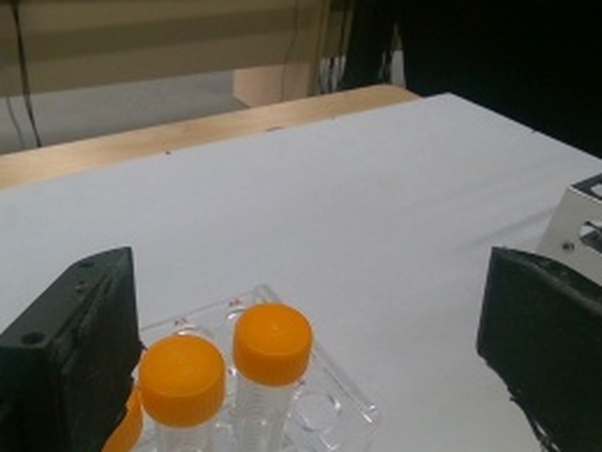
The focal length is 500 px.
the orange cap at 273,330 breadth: 2.0 cm
